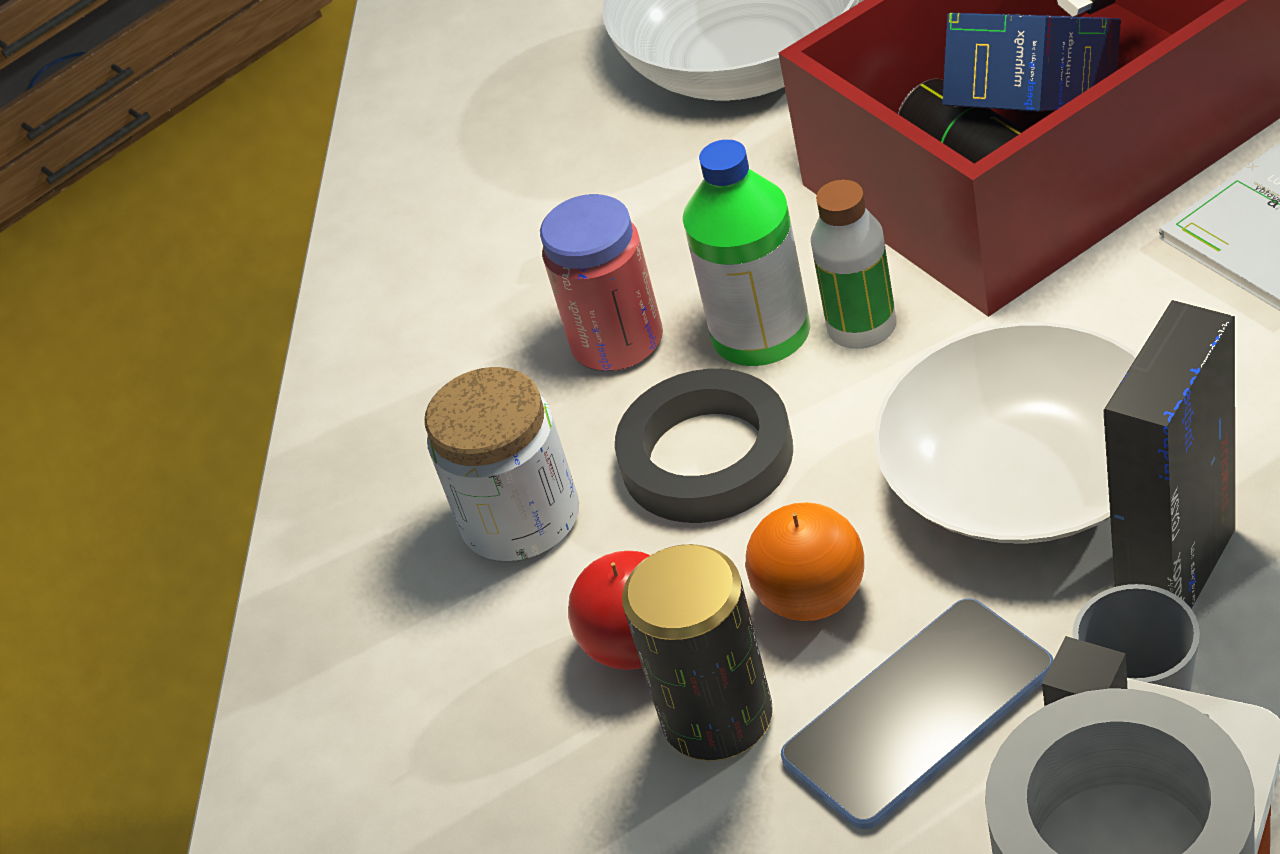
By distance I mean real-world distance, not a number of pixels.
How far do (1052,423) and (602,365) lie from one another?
0.306 m

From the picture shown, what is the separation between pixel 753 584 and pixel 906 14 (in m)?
0.473

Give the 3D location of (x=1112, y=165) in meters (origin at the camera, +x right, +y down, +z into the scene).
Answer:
(0.313, -0.173, 1.462)

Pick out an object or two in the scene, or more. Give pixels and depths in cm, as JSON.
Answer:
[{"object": "box", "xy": [1174, 453], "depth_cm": 115.9}]

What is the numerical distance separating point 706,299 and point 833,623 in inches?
10.04

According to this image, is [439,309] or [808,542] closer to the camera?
[808,542]

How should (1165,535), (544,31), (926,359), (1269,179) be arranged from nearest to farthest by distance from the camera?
(1165,535)
(926,359)
(1269,179)
(544,31)

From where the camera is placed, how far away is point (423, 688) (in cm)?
134.5

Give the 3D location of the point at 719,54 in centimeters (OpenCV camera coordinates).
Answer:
(6.2, -29.0, 171.8)

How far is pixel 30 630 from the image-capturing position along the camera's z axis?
8.445 ft

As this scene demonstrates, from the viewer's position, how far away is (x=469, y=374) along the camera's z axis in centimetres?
137.3

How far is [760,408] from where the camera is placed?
1418 millimetres

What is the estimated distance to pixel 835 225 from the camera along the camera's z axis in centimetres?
140.7

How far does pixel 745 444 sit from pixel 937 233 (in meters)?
0.193

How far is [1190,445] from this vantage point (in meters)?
1.179

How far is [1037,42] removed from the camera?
4.818ft

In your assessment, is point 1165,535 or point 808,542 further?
point 808,542

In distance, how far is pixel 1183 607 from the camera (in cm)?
116.7
